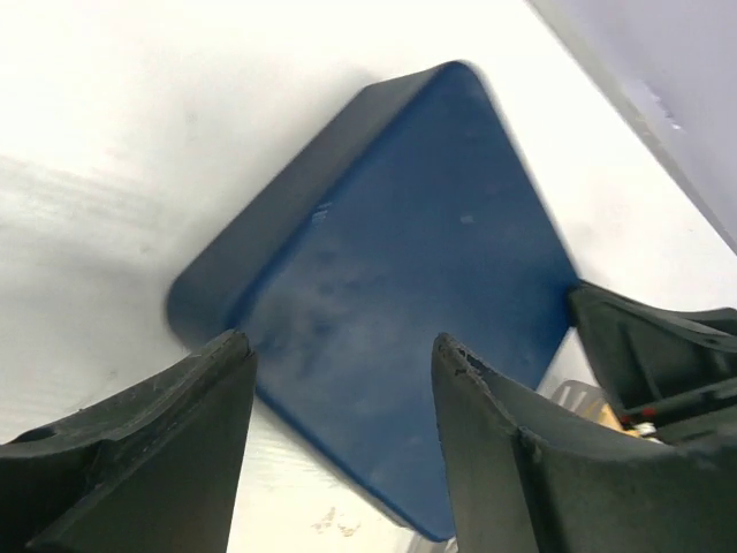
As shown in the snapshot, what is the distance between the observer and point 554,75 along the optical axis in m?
0.397

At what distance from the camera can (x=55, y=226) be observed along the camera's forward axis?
0.192 m

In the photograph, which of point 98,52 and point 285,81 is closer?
point 98,52

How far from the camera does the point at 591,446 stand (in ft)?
0.218

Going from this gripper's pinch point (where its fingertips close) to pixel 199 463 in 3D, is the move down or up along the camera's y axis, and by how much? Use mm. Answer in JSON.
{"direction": "down", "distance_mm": 18}

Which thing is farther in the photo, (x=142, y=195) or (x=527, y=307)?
(x=527, y=307)

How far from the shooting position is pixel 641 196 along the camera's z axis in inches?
20.50

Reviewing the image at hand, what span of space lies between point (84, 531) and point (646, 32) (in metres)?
0.505

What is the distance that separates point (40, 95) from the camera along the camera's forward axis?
0.604 feet

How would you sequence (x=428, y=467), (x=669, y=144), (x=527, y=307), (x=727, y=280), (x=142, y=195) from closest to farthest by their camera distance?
(x=142, y=195)
(x=428, y=467)
(x=527, y=307)
(x=669, y=144)
(x=727, y=280)

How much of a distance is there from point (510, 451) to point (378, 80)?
257 mm

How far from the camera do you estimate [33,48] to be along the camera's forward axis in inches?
7.14

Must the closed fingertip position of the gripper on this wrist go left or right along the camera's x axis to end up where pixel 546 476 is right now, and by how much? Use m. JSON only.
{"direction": "right", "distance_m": 0.029}

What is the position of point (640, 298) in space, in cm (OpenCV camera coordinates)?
(29.9, 2.5, 55.3)

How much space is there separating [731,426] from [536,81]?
26.7cm

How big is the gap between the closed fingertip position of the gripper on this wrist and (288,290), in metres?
0.046

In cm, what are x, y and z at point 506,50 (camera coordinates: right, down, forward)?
(9.7, -16.0, 35.5)

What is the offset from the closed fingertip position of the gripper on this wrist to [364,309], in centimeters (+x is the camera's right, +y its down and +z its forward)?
(0.7, -0.5, 6.3)

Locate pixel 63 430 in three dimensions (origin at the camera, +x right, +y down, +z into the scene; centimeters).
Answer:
(-4.7, 2.4, 7.4)

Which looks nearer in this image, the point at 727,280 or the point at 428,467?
the point at 428,467

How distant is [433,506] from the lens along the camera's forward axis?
24.7 cm

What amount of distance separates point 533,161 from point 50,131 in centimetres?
32.5

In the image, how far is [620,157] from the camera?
482mm

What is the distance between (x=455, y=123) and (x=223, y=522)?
0.191 m

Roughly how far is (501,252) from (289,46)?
0.152 m

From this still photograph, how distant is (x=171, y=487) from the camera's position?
84mm

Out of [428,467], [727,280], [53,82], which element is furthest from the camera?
[727,280]
